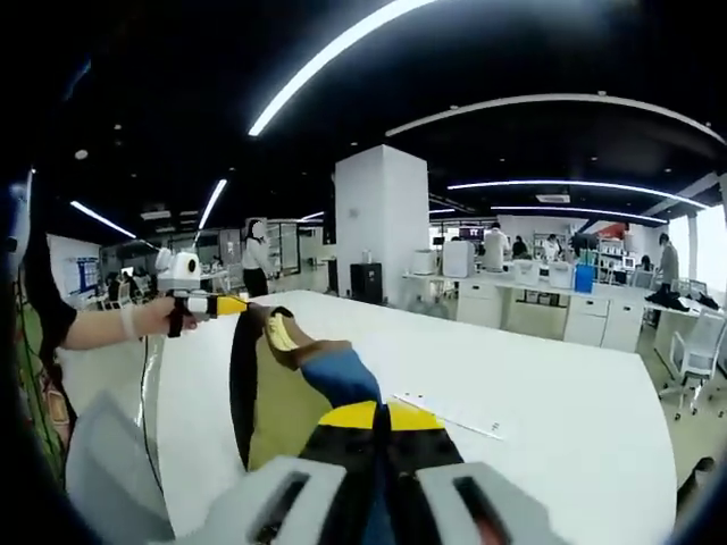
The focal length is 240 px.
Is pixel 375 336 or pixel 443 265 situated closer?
pixel 375 336

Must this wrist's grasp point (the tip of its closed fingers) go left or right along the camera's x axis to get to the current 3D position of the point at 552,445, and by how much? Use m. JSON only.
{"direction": "right", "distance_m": 0.320}

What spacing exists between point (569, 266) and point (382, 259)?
2139 millimetres

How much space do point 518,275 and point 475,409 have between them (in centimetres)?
194.2

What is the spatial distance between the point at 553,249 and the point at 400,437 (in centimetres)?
611.7

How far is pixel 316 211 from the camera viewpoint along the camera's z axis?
19.889ft

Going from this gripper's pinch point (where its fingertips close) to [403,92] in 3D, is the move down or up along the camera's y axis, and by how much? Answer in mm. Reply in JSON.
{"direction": "up", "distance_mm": 2099}

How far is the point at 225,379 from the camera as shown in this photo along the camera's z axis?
56.3cm

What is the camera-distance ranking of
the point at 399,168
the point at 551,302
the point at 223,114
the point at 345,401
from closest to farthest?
the point at 345,401 → the point at 223,114 → the point at 399,168 → the point at 551,302

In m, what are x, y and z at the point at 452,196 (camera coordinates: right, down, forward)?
(1.919, -2.369, 5.627)

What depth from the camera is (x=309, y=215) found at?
6192mm

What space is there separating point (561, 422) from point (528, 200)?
254.89 inches

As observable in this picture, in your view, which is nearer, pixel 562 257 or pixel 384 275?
pixel 384 275

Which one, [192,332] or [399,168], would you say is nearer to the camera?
[192,332]

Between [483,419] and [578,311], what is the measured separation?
1.887 meters

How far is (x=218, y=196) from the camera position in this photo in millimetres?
4141

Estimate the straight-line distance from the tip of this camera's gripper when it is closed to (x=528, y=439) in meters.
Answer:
0.417

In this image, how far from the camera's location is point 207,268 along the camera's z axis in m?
4.615

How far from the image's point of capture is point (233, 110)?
1678mm

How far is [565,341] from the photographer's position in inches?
65.89

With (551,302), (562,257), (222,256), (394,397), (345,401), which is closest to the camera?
(345,401)

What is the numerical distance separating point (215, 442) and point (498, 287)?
2434 mm

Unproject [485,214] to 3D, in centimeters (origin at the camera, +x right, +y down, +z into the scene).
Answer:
(292.3, -204.2, 582.1)

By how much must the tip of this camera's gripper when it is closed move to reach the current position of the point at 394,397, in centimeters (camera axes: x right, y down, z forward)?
(2.9, 20.6, 40.4)

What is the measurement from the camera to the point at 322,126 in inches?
96.99

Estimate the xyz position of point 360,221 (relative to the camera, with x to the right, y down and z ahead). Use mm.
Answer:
(-232, -902, 3124)

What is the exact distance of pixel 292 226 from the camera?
19.401 feet
